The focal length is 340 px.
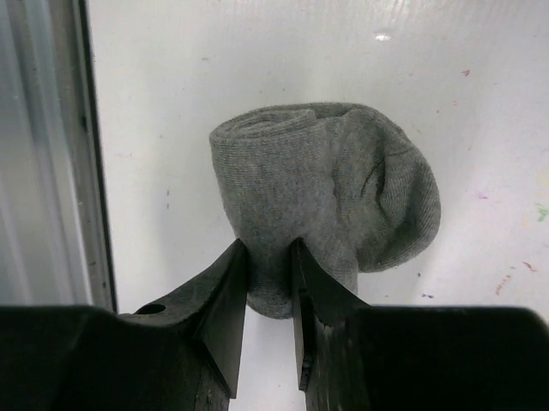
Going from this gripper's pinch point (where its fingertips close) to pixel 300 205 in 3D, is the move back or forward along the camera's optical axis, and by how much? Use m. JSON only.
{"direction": "back", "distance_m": 0.020}

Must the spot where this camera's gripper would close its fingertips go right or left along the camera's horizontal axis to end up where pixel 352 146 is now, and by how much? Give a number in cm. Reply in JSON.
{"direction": "right", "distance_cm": 3.4}

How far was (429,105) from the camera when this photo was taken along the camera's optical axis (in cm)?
14.1

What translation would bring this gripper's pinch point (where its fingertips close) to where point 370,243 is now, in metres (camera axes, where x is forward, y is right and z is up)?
(0.004, 0.046, 0.000)

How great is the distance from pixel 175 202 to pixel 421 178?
4.67 inches

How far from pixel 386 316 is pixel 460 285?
0.569ft

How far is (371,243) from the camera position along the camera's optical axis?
0.503ft

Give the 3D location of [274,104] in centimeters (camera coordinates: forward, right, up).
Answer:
(14.7, -0.3, 4.4)

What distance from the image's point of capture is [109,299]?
0.212 meters

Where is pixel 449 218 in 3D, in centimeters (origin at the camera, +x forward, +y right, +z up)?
(16.4, 8.2, -0.7)

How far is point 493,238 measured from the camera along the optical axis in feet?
0.545

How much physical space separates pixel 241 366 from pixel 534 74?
22.7 cm

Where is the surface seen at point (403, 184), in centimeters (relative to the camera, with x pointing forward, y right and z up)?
(13.9, 5.0, 0.8)

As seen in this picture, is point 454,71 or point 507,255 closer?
point 454,71

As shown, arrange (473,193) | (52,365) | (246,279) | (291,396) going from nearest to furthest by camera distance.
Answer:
(52,365), (246,279), (473,193), (291,396)

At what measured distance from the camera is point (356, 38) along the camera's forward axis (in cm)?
13.3

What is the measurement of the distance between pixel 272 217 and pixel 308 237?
0.020 metres

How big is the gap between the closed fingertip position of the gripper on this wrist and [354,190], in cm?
4.4

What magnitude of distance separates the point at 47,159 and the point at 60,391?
0.572 feet

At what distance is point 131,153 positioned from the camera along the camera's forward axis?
0.165m

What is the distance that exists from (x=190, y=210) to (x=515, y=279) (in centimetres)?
17.4

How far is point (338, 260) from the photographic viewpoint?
15.0 cm

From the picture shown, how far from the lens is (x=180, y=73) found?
0.145 meters

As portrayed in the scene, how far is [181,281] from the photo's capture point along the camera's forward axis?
0.199m

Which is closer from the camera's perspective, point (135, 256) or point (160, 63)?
point (160, 63)

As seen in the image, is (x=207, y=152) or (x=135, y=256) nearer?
(x=207, y=152)

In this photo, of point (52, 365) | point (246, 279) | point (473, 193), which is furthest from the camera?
point (473, 193)
